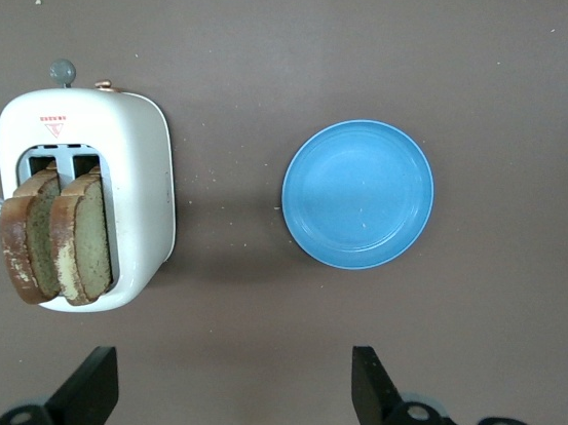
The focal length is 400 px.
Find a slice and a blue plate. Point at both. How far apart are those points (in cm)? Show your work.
Slice: at (26, 210), depth ≈ 31.9 cm
Blue plate: at (358, 182), depth ≈ 53.3 cm
Difference in the image plane ≈ 32.2 cm
Depth difference = 53.3 − 31.9 = 21.4 cm
Straight-line distance = √(difference in the image plane² + depth difference²) = √(32.2² + 21.4²) = 38.7 cm
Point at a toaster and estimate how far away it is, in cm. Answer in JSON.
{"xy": [106, 127], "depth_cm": 36.4}
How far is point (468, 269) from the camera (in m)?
0.57
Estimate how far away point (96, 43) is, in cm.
50.0
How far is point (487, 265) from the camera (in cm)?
56.6
